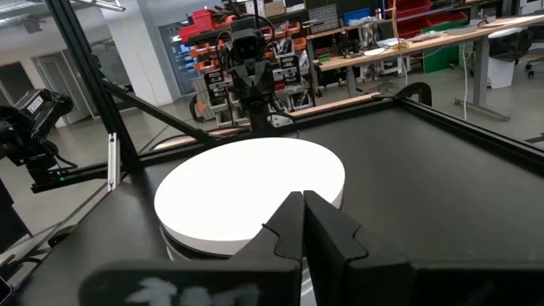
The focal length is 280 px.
- Estimate the real-world distance between point (157, 33) and point (123, 258). (in mm)
- 5145 millimetres
- Let me know the depth of point (158, 63). (in mm)
- 4840 millimetres
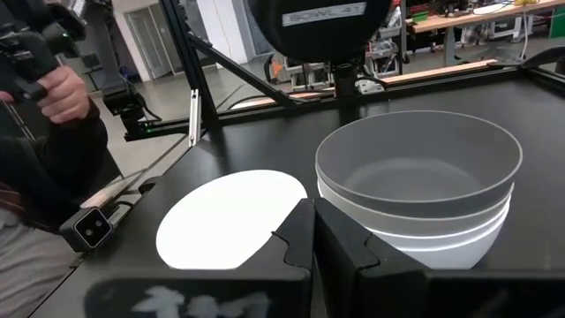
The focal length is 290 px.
- Estimate the real-world distance between point (198, 130) and point (411, 77). (in mm)
- 537 millimetres
- Let me know the depth of point (444, 59). (in mm)
- 2299 millimetres
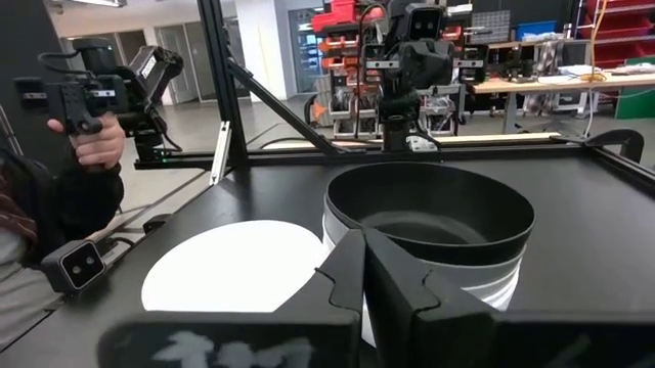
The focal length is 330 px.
- Estimate the real-world distance between point (526, 112) and point (40, 328). (in mm)
- 3816 millimetres
- Let me know the depth of point (158, 229). (in mm)
- 505 millimetres
